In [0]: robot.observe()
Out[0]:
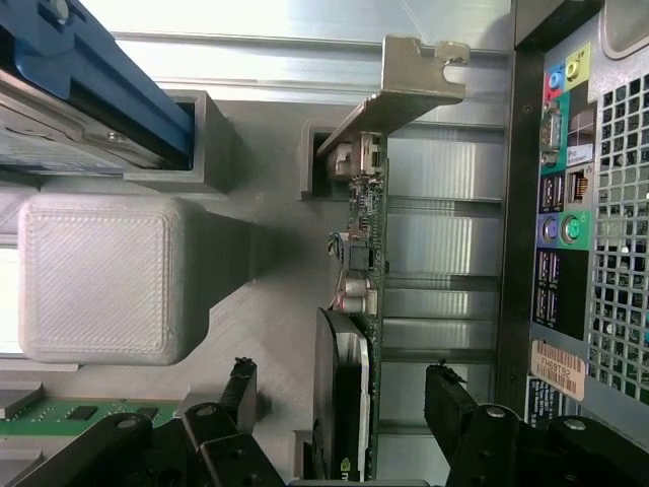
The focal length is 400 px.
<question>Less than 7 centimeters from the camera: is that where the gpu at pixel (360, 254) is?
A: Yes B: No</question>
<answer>B</answer>
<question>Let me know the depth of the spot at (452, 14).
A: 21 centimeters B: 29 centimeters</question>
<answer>A</answer>
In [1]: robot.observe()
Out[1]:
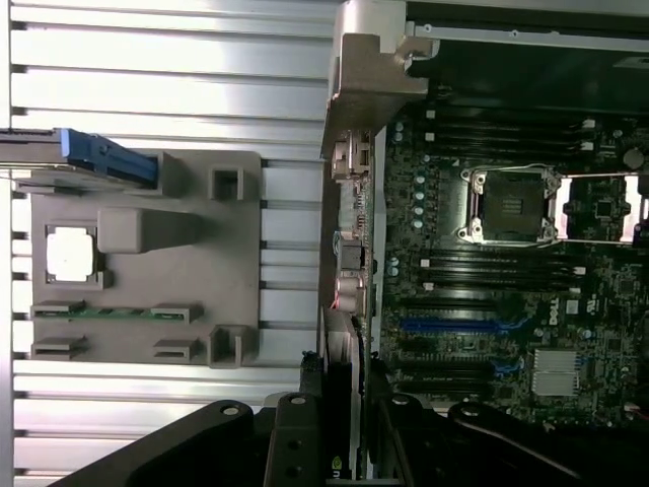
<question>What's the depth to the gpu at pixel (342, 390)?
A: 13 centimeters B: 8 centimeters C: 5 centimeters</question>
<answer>A</answer>
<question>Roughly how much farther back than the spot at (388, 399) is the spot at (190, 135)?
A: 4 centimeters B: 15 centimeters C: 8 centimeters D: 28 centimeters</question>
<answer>D</answer>
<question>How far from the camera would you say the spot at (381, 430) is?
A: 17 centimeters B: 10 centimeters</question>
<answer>B</answer>
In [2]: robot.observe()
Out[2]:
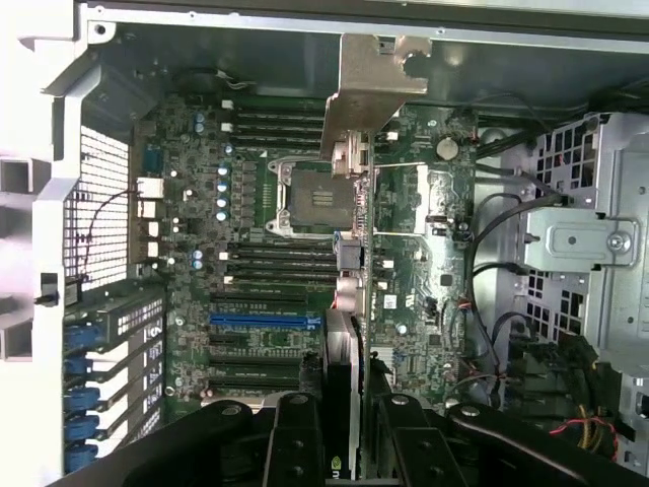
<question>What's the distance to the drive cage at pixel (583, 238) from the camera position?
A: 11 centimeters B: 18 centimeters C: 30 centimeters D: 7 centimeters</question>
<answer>C</answer>
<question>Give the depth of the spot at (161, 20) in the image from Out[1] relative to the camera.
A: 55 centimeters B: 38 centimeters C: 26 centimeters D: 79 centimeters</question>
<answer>B</answer>
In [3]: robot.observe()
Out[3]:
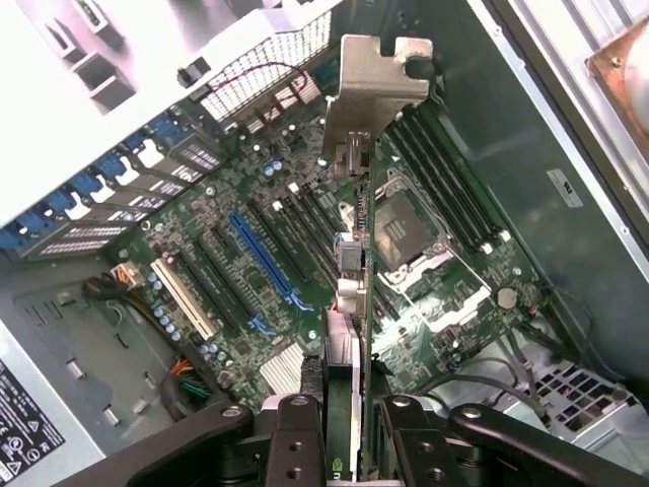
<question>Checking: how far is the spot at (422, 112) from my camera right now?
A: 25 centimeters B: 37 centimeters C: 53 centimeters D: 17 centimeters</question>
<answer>B</answer>
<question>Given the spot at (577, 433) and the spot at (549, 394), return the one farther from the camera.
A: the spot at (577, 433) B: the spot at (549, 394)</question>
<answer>B</answer>
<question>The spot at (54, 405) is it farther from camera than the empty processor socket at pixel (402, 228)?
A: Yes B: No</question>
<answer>B</answer>
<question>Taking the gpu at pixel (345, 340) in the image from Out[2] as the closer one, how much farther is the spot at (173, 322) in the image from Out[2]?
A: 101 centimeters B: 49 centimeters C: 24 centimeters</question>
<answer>C</answer>
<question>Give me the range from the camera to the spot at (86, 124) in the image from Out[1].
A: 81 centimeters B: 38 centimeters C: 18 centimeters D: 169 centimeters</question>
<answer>B</answer>
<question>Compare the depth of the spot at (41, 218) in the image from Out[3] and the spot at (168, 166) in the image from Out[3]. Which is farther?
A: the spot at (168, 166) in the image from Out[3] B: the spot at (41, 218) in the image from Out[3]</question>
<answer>A</answer>
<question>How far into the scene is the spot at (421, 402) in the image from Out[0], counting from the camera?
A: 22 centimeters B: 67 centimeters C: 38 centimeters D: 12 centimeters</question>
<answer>A</answer>
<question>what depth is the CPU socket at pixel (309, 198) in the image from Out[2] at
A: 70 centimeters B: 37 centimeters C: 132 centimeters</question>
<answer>B</answer>
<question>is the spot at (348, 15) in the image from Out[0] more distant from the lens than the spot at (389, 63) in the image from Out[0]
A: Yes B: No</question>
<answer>A</answer>
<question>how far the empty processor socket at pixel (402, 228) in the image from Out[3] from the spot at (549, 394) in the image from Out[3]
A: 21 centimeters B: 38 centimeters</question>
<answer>A</answer>
